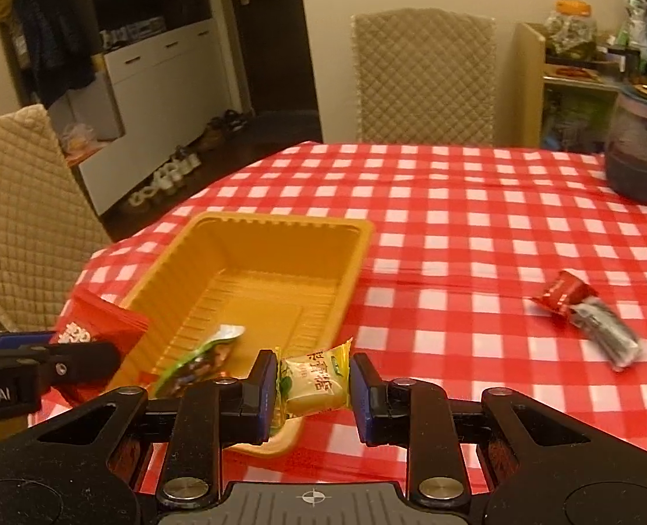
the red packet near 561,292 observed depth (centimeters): 38.1
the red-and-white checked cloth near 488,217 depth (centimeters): 54.6
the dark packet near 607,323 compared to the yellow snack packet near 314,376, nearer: yellow snack packet
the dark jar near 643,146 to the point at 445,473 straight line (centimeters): 64.2
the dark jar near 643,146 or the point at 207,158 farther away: point at 207,158
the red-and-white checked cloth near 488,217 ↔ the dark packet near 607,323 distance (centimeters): 23.8
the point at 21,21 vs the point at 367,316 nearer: point at 367,316
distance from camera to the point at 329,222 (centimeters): 45.5
